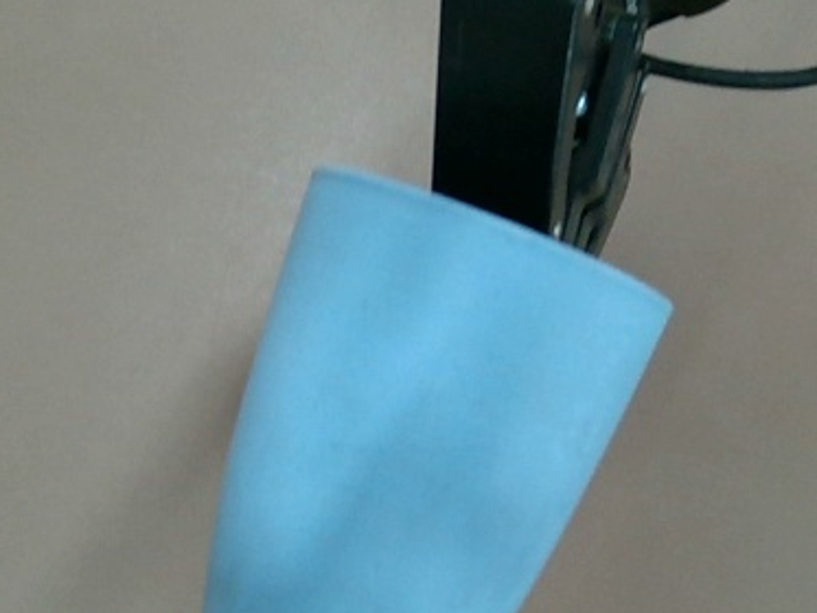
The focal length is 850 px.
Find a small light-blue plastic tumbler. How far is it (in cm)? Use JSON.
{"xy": [450, 364], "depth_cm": 17.4}
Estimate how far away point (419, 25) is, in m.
0.614
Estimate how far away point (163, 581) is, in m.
0.492
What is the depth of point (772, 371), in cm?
62.4
